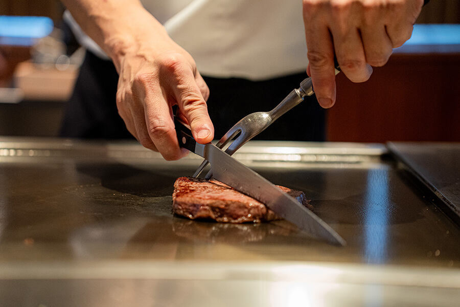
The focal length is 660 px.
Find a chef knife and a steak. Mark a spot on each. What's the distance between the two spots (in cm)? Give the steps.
Chef knife: pixel (257, 187), depth ≈ 70.1 cm
Steak: pixel (222, 201), depth ≈ 68.4 cm
Offset across the image ≈ 4.0 cm
Depth offset = 70.1 - 68.4 = 1.7 cm
Distance = sqrt(offset across the image^2 + depth offset^2) = sqrt(4.0^2 + 1.7^2) = 4.3 cm
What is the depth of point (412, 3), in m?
0.690
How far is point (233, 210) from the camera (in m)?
0.685
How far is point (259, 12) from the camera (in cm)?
100.9
